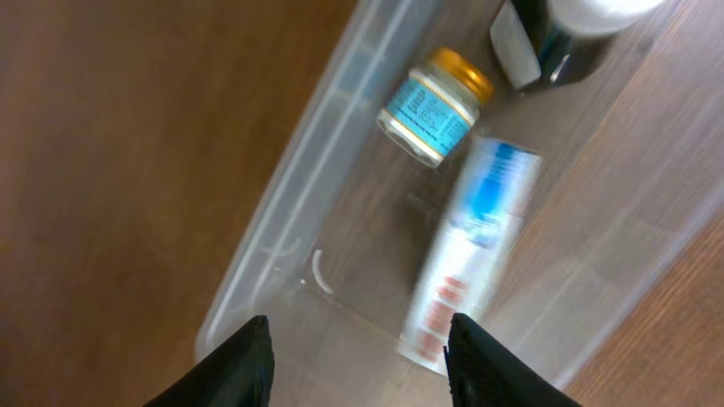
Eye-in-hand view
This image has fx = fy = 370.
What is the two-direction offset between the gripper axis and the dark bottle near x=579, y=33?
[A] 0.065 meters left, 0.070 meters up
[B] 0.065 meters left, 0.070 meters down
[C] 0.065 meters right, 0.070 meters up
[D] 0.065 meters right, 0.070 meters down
C
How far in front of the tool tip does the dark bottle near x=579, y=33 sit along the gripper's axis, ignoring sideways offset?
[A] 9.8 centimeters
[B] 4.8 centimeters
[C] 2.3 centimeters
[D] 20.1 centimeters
B
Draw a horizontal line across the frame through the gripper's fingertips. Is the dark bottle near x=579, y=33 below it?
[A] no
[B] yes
A
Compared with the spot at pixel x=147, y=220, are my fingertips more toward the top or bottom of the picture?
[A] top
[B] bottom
B
